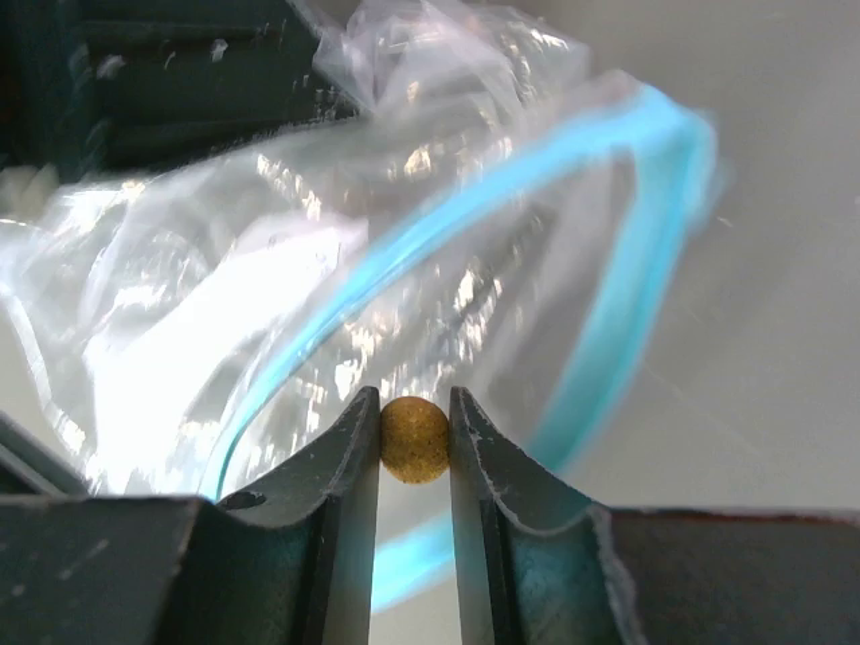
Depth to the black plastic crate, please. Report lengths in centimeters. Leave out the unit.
9.3
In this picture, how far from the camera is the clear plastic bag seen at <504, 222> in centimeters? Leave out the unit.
16.5
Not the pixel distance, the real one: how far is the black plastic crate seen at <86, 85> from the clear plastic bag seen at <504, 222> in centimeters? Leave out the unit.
11.1
